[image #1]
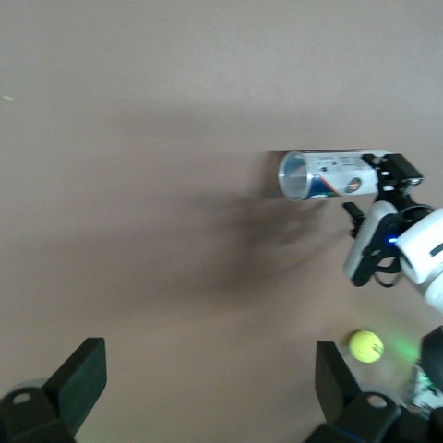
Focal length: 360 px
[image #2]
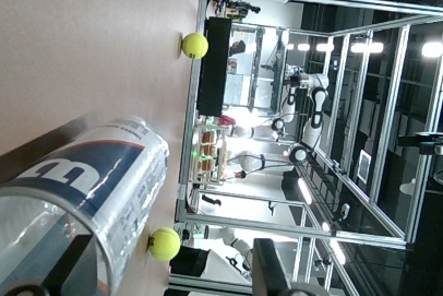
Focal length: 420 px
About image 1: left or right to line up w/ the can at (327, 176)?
That's right.
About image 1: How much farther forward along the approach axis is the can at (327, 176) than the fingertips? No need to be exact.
327 mm or so.
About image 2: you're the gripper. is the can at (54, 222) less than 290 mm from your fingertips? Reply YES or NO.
YES.
